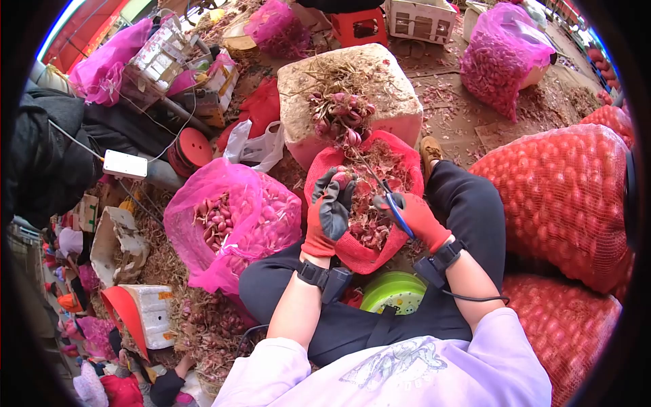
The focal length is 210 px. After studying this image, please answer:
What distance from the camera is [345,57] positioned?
65.3 centimetres

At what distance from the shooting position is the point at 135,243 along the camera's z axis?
98.2 centimetres

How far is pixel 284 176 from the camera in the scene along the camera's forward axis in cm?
93.7

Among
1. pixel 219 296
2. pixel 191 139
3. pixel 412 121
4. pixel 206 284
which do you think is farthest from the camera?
pixel 191 139

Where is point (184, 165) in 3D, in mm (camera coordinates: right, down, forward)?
(-733, -177, 911)

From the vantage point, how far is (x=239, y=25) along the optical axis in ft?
4.344

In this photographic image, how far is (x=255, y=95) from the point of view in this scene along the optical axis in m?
1.106

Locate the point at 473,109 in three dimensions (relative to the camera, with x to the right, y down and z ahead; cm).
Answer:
(83.1, -49.4, 84.5)

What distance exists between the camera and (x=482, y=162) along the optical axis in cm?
58.9

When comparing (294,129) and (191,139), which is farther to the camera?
(191,139)

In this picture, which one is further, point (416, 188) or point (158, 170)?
point (158, 170)

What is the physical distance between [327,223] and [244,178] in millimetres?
308

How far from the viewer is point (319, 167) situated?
547 mm

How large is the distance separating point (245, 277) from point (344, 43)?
53.04 inches

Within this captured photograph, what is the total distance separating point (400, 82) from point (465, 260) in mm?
576

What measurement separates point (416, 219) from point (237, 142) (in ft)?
2.799

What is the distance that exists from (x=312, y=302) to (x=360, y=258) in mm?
228

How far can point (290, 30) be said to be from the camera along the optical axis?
1.041 meters

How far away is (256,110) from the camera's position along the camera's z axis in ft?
3.216

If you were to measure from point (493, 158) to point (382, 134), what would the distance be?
15.75 inches

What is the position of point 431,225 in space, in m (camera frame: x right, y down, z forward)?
(0.194, 0.046, 0.336)

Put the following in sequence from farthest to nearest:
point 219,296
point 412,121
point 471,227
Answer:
point 219,296, point 412,121, point 471,227
